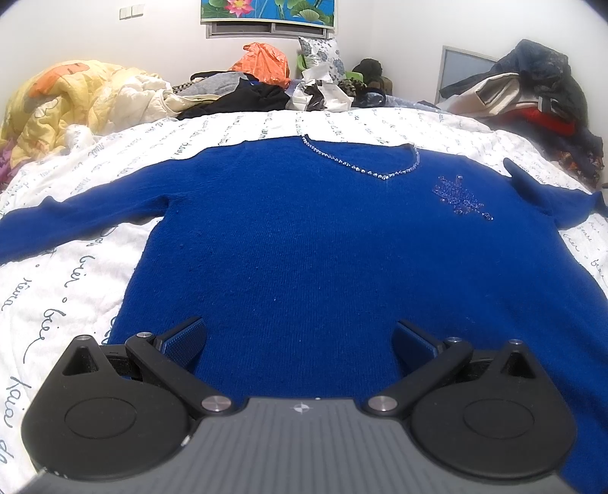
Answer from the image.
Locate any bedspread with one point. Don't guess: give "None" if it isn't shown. (76,274)
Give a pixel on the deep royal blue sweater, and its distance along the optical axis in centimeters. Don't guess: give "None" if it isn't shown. (304,243), 18 cm
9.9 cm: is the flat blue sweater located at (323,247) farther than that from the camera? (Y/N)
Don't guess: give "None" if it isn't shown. Y.
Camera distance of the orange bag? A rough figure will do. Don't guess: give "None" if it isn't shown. About 123 cm.
